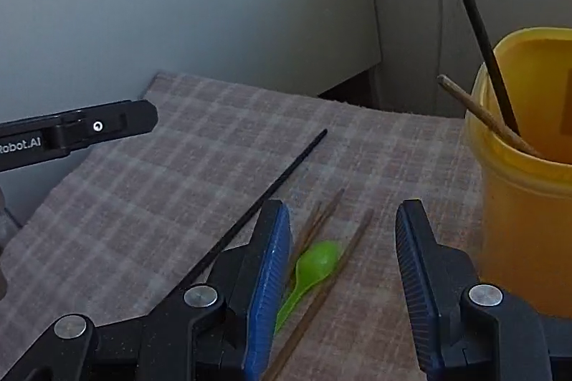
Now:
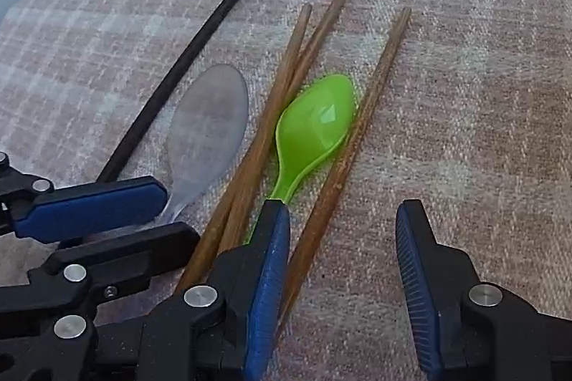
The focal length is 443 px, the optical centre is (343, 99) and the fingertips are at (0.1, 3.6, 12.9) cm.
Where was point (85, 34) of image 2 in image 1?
[171, 185]
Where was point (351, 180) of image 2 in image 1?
[332, 293]
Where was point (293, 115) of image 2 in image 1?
[305, 258]
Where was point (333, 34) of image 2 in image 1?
[331, 218]
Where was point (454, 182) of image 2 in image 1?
[383, 298]
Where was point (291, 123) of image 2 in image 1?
[304, 262]
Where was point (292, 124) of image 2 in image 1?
[304, 262]
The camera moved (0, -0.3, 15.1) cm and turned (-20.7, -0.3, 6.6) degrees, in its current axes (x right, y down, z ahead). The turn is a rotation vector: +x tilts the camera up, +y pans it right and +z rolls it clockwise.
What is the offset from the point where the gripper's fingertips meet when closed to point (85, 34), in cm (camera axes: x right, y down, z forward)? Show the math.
In image 1: (171, 185)
Lens distortion: too large to triangulate
Depth ~ 22.0 cm
Right of the camera ~ -14.8 cm
Down from the camera ~ -3.7 cm
From the fingertips = (right, down, depth) - fingertips = (-14.8, -3.7, 22.0) - (0.1, 3.6, 12.9) = (-14.9, -7.3, 9.1) cm
Would the fingertips close on that exact spot? no
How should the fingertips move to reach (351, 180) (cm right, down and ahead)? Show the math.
In image 1: (332, 293)
Lens distortion: too large to triangulate
Depth ~ 14.2 cm
Right of the camera = (x - centre x) * depth / focal length = (351 - 343) * 14.2 / 443 = 0.3 cm
Down from the camera = (y - centre y) * depth / focal length = (180 - 99) * 14.2 / 443 = 2.6 cm
From the fingertips = (right, down, depth) - fingertips = (0.3, 2.6, 14.2) - (0.1, 3.6, 12.9) = (0.2, -1.0, 1.3) cm
Would the fingertips close on that exact spot? maybe
